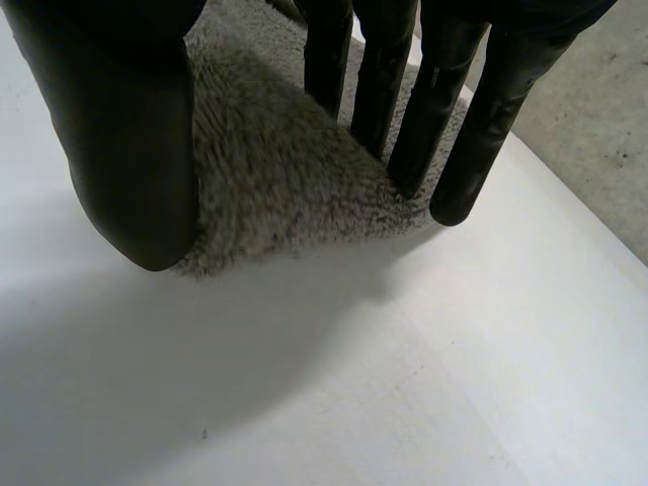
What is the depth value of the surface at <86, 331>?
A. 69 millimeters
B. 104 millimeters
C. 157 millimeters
B
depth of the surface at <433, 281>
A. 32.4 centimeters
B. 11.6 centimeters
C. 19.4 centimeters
C
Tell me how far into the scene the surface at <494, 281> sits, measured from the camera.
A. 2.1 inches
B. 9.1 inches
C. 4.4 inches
B
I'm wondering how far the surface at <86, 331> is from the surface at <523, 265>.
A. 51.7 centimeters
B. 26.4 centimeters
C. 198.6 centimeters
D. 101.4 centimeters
B
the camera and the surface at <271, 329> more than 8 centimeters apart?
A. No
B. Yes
B
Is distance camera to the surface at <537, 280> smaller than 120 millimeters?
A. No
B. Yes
A
